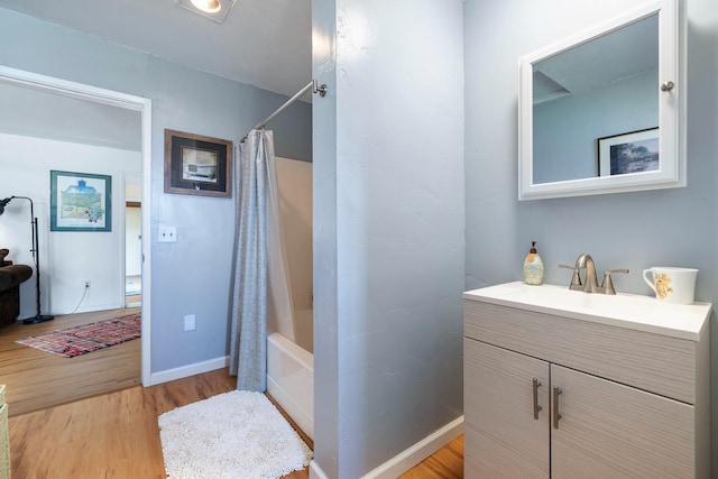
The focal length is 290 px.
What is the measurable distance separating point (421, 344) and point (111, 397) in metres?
2.03

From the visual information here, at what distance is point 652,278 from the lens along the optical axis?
0.99 meters

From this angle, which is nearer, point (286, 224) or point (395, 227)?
point (395, 227)

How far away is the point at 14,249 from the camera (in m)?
3.64

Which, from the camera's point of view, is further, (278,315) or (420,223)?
(278,315)

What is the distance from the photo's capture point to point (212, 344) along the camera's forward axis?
230 centimetres

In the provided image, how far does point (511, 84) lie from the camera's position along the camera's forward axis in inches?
53.0

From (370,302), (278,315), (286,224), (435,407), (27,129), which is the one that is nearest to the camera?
(370,302)

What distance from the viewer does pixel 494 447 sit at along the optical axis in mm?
966

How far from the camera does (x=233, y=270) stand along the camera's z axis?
2.39m

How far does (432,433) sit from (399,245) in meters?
0.92

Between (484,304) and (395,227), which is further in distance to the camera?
(395,227)

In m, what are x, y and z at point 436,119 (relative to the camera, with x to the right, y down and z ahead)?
(0.37, -0.58, 1.42)

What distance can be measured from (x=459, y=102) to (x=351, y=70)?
0.69 metres

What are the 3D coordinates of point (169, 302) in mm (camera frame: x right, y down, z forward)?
(-1347, 448, 2100)

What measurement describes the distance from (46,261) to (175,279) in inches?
125

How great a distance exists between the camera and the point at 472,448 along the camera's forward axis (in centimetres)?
102

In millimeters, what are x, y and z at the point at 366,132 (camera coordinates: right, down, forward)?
(29, -418, 1156)

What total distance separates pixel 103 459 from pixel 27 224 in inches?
156

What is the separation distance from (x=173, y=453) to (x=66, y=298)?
3907 mm

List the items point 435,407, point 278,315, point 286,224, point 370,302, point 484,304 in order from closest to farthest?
point 484,304
point 370,302
point 435,407
point 278,315
point 286,224

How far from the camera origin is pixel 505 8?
1359 mm

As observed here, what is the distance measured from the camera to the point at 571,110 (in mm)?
1152
